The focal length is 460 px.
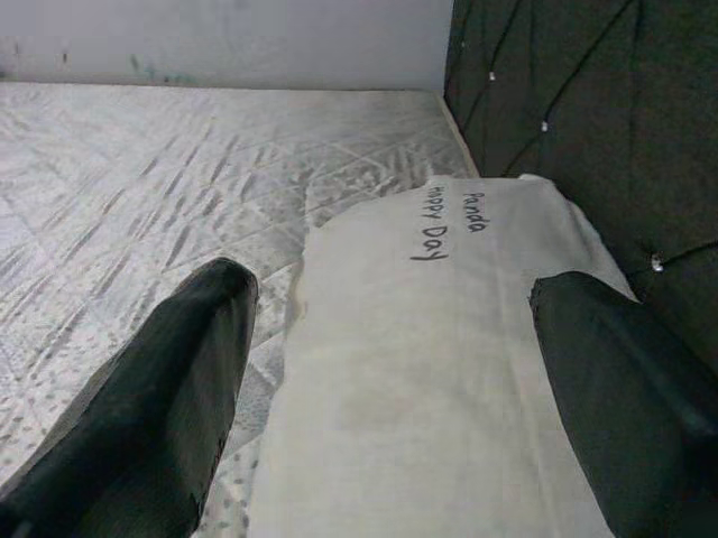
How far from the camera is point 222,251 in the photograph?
2.222 ft

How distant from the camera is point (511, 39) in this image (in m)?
0.706

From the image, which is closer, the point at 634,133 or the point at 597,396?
the point at 597,396

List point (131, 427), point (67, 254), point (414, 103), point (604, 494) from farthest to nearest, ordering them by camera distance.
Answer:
point (414, 103)
point (67, 254)
point (604, 494)
point (131, 427)

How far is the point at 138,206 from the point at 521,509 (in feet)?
2.423

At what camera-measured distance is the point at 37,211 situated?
0.751 m

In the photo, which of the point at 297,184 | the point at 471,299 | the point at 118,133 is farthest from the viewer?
the point at 118,133

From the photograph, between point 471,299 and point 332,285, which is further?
point 332,285

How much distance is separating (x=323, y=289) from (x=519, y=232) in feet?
0.618

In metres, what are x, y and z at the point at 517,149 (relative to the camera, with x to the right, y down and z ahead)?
(0.233, -0.170, 0.669)

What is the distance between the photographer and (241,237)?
706 millimetres

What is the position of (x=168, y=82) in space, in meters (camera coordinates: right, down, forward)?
(-0.530, -0.510, 1.269)

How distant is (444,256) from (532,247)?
0.076 m

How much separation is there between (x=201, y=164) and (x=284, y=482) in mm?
738

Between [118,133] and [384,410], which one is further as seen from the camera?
[118,133]

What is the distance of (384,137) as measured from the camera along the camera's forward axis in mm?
1003

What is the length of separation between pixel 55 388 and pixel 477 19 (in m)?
0.925

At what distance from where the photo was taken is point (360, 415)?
282 mm

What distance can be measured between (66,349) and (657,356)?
602 mm

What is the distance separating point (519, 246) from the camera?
0.395m

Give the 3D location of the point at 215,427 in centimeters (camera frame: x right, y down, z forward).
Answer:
(-2.5, 2.8, 8.0)

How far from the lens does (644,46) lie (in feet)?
1.277

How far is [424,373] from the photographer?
12.07 inches
